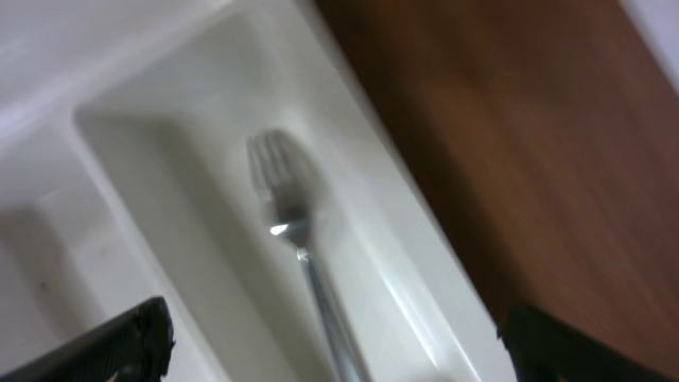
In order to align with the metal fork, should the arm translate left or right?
Left for the metal fork.
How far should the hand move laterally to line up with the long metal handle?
0.4 cm to the right, more or less.
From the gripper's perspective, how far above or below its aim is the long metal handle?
Shift 10.6 cm down to line up.
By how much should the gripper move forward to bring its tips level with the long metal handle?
Still 7.2 cm.
